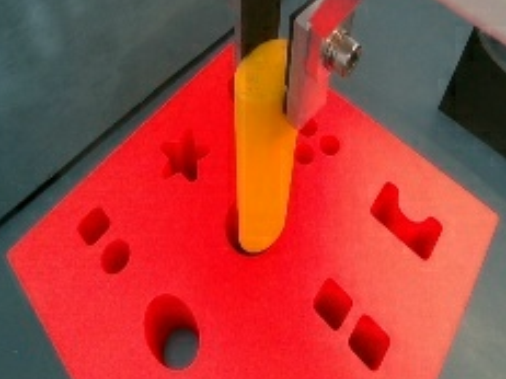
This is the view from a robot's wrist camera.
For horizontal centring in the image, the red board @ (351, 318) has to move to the left.
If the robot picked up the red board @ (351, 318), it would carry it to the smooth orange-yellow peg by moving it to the left in the frame.
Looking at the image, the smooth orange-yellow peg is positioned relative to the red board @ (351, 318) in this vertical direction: up.
